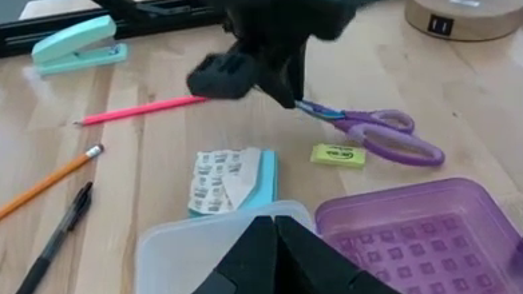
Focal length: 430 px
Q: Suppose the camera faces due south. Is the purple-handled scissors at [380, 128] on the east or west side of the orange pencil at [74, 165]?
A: West
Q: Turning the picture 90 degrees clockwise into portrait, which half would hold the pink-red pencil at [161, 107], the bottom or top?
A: Top
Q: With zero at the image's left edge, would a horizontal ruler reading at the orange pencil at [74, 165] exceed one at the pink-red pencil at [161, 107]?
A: No
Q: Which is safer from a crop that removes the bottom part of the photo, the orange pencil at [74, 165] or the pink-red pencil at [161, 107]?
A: The pink-red pencil
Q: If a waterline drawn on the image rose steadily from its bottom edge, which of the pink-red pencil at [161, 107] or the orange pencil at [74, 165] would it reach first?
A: The orange pencil
